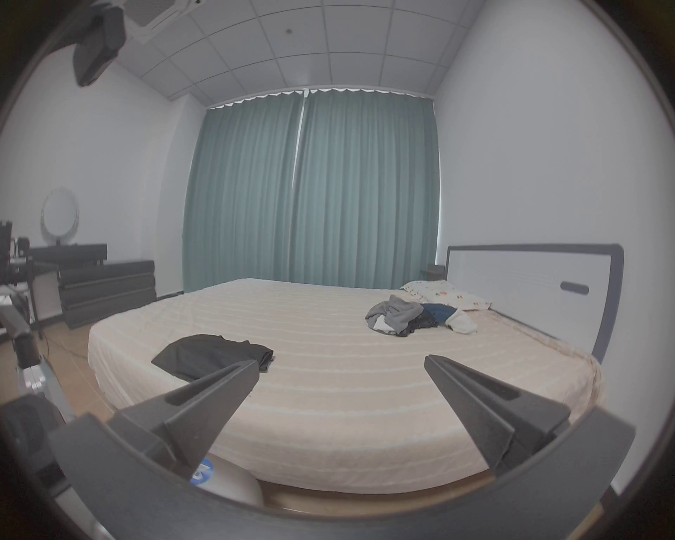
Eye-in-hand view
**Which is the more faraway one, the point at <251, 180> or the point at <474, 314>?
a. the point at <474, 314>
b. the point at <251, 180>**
b

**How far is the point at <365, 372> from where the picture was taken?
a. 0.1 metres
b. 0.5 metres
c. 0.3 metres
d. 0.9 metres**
b

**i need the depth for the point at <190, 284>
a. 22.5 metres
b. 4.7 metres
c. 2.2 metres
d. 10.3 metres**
c

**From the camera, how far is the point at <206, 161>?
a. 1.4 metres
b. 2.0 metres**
b

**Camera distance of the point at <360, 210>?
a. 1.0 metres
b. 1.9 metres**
b

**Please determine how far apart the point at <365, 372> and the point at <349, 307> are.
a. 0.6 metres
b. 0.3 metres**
a

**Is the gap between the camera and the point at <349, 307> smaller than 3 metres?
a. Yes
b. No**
a

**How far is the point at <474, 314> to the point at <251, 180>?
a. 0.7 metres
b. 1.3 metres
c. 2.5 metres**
c

